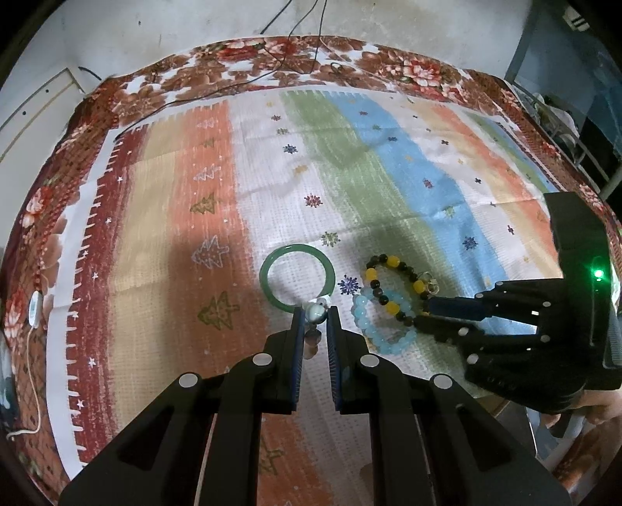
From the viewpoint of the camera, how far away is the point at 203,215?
10.28 inches

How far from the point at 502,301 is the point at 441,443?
0.503ft

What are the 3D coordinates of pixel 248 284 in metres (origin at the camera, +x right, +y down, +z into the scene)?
(-0.065, 0.027, 0.227)

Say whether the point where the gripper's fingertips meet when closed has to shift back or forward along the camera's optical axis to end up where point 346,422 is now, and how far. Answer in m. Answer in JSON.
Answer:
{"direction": "forward", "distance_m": 0.038}

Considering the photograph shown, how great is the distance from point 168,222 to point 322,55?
0.746 m

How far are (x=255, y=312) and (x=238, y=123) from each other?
34.4 centimetres

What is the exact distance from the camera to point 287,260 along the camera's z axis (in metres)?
0.246

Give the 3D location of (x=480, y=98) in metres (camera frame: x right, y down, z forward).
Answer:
(0.715, -0.685, 0.669)

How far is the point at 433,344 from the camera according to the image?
0.216 metres

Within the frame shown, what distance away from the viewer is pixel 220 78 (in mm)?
478

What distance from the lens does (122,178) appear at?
0.287 meters

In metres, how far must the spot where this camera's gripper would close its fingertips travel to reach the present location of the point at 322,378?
0.091

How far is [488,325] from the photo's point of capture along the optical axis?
22.4 centimetres

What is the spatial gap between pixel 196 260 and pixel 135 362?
0.421ft

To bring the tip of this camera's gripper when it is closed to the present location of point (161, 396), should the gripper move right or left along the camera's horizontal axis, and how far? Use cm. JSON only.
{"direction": "left", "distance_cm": 4.8}

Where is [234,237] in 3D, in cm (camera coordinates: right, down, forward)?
(-8.7, -2.2, 25.1)

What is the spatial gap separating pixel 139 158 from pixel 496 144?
898 mm

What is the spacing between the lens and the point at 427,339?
21.8 cm

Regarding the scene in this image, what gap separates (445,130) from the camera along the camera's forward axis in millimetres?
464

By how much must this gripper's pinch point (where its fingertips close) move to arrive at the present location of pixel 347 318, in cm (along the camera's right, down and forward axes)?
(3.1, 2.4, 9.0)

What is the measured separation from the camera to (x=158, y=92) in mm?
433

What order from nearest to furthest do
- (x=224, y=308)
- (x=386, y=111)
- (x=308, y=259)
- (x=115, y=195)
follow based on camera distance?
(x=224, y=308) < (x=308, y=259) < (x=115, y=195) < (x=386, y=111)

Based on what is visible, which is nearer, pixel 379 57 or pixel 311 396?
pixel 311 396

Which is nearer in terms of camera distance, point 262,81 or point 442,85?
point 262,81

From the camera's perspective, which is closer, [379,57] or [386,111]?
[386,111]

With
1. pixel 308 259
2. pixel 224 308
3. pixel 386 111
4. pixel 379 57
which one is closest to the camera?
pixel 224 308

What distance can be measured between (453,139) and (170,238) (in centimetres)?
59.1
